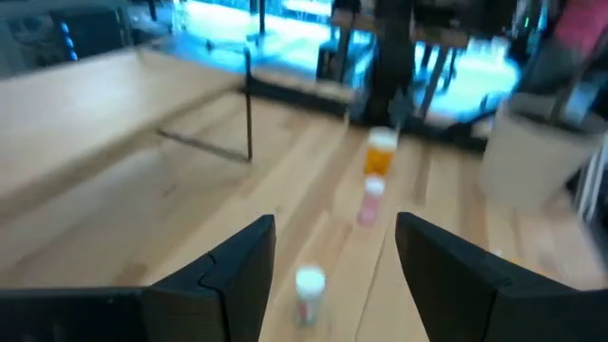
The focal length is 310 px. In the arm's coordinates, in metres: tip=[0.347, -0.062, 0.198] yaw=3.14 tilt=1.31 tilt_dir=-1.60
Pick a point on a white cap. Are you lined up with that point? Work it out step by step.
White cap: pixel (309, 275)
Going straight down, the gripper lands: below the picture
Offset right in the picture ≈ 0.010 m
Offset up in the picture ≈ 0.095 m
Picture right, in the arm's axes = (cos(yaw), sin(yaw)) = (cos(3.14), sin(3.14)) = (-1.000, 0.002)
Picture up, in the arm's axes = (-sin(yaw), cos(yaw)) = (-0.002, -1.000)
Move = offset right × picture right + offset up × picture up = 0.010 × (-1.000, 0.002) + 0.095 × (-0.002, -1.000) = (-0.010, -0.095) m
Target = tip + move = (0.347, -0.062) + (-0.010, -0.095) = (0.337, -0.157) m
Distance to move = √((-0.010)² + (-0.095)²) = 0.096 m
Lined up (within 0.02 m)? 0.096 ≥ 0.02, so no
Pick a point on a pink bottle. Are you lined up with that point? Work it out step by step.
Pink bottle: pixel (374, 181)
Going straight down, the gripper lands: below the picture
Offset right in the picture ≈ 0.095 m
Offset up in the picture ≈ 0.240 m
Picture right, in the arm's axes = (cos(yaw), sin(yaw)) = (cos(3.14), sin(3.14)) = (-1.000, 0.002)
Picture up, in the arm's axes = (-sin(yaw), cos(yaw)) = (-0.002, -1.000)
Move = offset right × picture right + offset up × picture up = 0.095 × (-1.000, 0.002) + 0.240 × (-0.002, -1.000) = (-0.095, -0.240) m
Target = tip + move = (0.347, -0.062) + (-0.095, -0.240) = (0.252, -0.302) m
Distance to move = √((-0.095)² + (-0.240)²) = 0.258 m
Lined up (within 0.02 m)? 0.258 ≥ 0.02, so no
